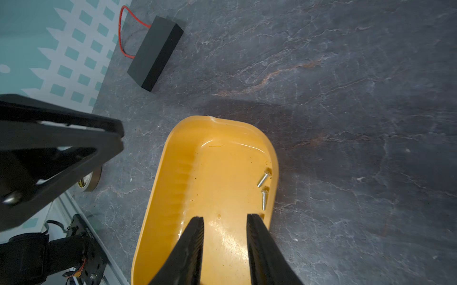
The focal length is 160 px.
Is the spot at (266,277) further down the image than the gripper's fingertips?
Yes.

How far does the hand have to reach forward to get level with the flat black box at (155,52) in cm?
It's 36.3 cm.

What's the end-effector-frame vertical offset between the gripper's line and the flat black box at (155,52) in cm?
Just 8.8 cm up.

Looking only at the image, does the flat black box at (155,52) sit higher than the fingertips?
Yes.

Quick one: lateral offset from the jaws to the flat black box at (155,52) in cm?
About 17.0 cm to the left, I think.

